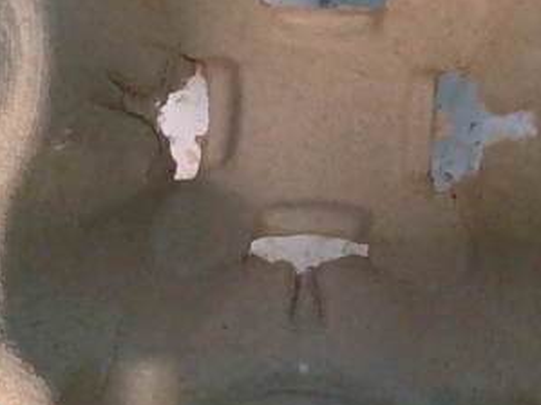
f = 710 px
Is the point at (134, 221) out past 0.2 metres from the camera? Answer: No.
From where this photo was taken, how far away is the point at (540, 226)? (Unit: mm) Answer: Approximately 104 millimetres.
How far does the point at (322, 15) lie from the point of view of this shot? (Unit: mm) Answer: Approximately 130 millimetres.
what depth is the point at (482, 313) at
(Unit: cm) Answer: Approximately 10.6 centimetres.
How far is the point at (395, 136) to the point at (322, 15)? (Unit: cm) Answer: Approximately 2.6 centimetres.
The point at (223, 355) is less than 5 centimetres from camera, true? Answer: No.
